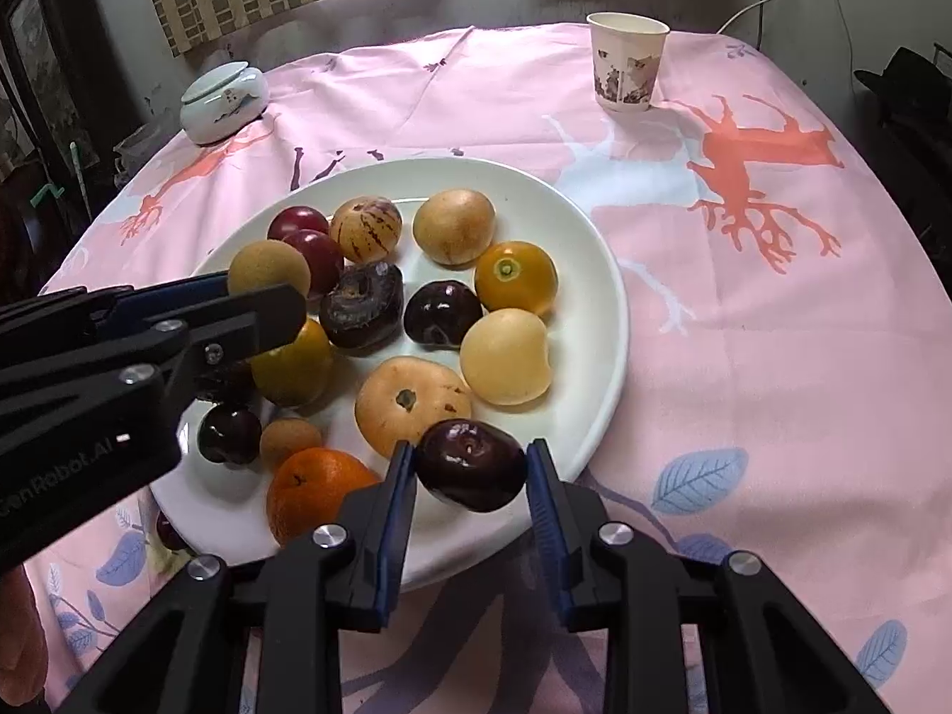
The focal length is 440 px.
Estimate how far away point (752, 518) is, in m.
0.139
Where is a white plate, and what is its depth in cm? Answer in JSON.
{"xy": [593, 235], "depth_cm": 19.9}
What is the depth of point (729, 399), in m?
0.169
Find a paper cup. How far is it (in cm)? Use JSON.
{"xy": [625, 61], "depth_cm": 29.2}
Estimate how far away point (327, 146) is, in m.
0.374
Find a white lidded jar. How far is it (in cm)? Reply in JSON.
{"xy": [224, 100], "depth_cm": 43.8}
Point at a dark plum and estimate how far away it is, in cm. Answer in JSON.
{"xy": [470, 463], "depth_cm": 10.7}
